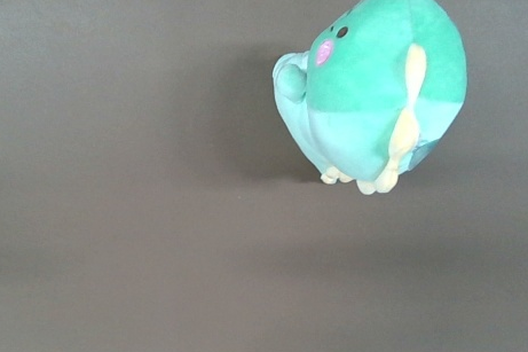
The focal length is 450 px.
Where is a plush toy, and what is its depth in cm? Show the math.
Pixel: (369, 100)
Endpoints: (333, 24), (425, 155)
Size in pixels = sqrt((425 - 333)^2 + (155 - 24)^2) = 160 px
Actual size ≈ 10.7 cm
Distance = focal length * actual size / size in pixels = 450 * 10.7 / 160 = 30.1 cm
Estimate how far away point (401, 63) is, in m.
0.267
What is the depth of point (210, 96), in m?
0.447
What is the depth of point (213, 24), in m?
0.425
